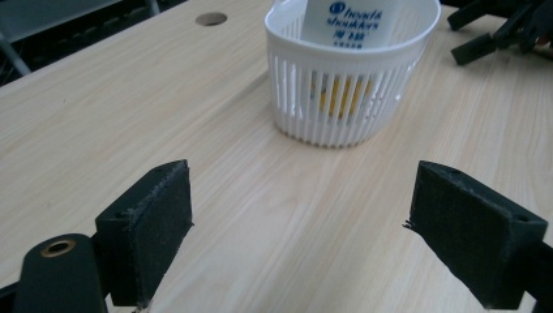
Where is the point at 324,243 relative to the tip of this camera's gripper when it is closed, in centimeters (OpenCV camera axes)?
(2.5, 5.7, 9.3)

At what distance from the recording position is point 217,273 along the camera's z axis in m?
0.19

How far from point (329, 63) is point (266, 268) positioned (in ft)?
0.48

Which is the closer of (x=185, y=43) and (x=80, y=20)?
(x=185, y=43)

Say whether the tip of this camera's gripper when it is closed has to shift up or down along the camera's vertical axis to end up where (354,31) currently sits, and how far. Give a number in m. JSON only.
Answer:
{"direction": "up", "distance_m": 0.088}

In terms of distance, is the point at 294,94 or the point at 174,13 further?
the point at 174,13

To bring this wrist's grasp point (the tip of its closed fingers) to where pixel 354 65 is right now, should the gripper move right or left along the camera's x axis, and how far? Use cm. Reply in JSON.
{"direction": "right", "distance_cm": 4.3}

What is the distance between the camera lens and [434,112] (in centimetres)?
29.7

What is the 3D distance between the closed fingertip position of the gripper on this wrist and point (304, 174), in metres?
0.13

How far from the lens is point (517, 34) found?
0.30m

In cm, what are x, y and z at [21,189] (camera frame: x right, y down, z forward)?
(-21.3, 2.8, 23.5)

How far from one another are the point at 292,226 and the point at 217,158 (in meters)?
0.09

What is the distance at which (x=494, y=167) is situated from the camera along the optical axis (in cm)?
25.0

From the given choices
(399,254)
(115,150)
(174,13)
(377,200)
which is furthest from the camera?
(174,13)

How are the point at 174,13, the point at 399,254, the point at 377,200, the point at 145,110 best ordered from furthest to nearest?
the point at 174,13 → the point at 145,110 → the point at 377,200 → the point at 399,254

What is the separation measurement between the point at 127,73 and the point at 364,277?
1.116 feet

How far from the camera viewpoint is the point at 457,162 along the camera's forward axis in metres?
0.25

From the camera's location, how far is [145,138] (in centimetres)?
27.3

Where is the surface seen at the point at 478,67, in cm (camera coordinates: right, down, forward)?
(25.6, -11.2, 35.3)

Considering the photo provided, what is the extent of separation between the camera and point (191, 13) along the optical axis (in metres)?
0.45

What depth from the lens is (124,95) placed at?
0.32m

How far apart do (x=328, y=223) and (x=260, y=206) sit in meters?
0.05

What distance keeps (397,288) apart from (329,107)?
13.7 cm

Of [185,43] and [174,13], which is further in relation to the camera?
[174,13]

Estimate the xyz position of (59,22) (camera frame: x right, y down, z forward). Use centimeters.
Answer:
(-100.7, -62.2, 130.7)

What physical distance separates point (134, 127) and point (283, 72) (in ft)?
0.55

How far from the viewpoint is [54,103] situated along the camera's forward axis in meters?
0.31
